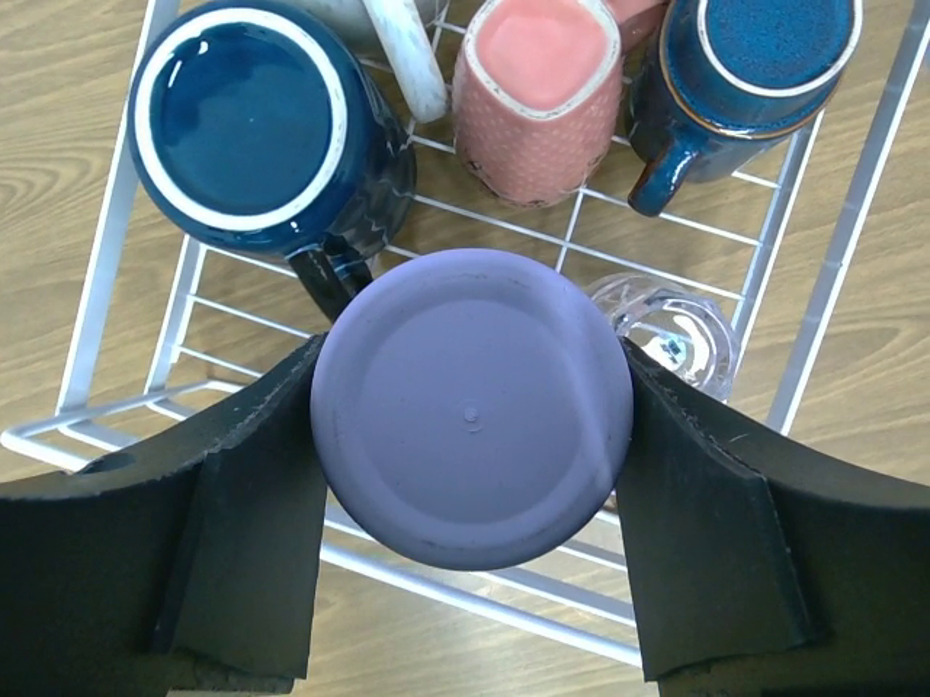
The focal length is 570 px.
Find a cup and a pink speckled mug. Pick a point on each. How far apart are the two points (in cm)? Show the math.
Cup: pixel (272, 151), depth ≈ 18.3 cm
Pink speckled mug: pixel (534, 112), depth ≈ 17.7 cm
Offset in the image plane ≈ 8.5 cm
Depth offset = 18.3 - 17.7 = 0.6 cm
Distance = √(offset in the image plane² + depth offset²) = √(8.5² + 0.6²) = 8.5 cm
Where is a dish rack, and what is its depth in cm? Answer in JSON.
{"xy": [76, 420], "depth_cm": 22.1}
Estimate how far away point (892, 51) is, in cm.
29.9
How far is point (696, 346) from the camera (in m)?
0.19
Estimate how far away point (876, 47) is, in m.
0.30
